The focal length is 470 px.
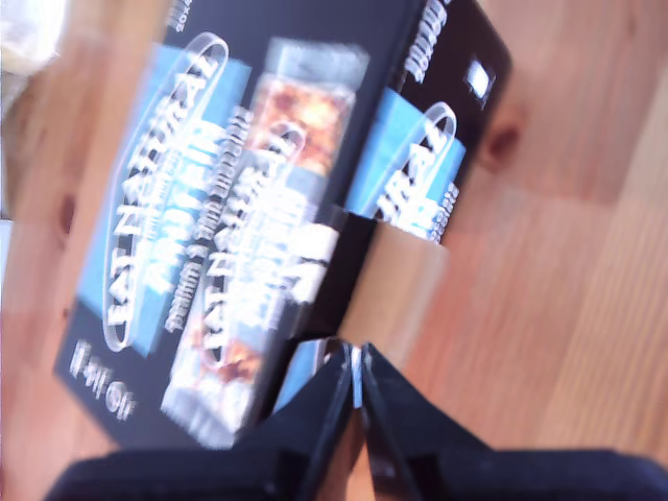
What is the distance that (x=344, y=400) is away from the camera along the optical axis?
10.5 centimetres

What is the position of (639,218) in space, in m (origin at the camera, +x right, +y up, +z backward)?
(0.121, 0.015, -0.193)

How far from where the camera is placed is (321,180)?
16.8 cm

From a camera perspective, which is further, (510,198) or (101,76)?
(101,76)

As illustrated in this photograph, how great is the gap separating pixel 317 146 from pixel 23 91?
1.605ft

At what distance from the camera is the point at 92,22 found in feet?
1.473

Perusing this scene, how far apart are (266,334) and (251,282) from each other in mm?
21

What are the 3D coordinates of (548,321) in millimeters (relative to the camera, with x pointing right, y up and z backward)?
(91, -29, -208)

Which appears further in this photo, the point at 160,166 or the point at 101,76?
the point at 101,76

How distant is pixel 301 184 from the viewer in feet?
0.569

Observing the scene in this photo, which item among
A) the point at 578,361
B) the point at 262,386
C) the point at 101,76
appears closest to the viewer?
the point at 262,386

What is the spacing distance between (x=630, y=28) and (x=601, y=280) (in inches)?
4.27

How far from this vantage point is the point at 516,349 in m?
0.215

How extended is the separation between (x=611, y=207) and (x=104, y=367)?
24.1 cm

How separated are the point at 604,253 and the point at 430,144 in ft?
0.283

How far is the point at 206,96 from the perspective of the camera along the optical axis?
0.682ft

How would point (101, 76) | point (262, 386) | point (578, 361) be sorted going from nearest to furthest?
point (262, 386) < point (578, 361) < point (101, 76)

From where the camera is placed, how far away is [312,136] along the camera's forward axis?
17.3 cm

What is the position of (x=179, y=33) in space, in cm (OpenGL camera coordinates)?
(-7.7, 10.5, -22.5)

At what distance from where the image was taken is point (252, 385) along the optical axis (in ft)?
0.578

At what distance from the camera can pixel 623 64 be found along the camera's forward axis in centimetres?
20.2

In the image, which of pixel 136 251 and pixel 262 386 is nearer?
pixel 262 386

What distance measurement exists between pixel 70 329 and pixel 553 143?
25.7 centimetres
